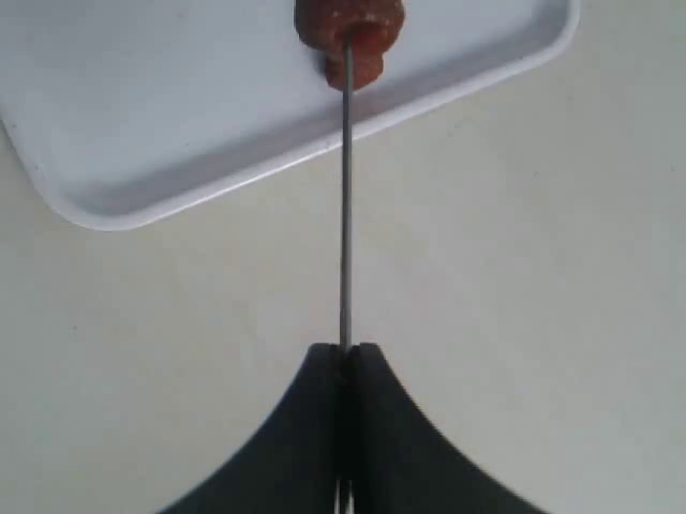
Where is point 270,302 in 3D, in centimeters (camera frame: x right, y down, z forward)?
(-3.1, 2.9, 23.3)

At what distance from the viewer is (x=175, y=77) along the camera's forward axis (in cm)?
22.3

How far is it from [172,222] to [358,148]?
0.088 metres

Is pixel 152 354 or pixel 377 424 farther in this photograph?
pixel 152 354

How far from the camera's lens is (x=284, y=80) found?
233 millimetres

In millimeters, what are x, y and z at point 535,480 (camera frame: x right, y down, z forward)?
(95, 120, 261)

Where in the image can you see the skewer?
(345, 193)

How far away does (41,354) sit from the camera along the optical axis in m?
0.214

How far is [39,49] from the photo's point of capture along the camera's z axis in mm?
212

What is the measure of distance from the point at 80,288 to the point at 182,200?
0.054m

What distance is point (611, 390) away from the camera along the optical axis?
0.881ft

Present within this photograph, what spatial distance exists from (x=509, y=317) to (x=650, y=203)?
0.096 m

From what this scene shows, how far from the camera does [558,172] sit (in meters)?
0.261

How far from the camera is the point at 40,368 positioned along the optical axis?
0.702 ft

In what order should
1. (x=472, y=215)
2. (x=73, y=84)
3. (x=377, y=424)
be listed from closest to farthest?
(x=377, y=424) < (x=73, y=84) < (x=472, y=215)

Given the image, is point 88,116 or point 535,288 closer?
point 88,116

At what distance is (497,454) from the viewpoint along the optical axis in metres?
0.257

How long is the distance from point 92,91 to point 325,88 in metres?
0.096
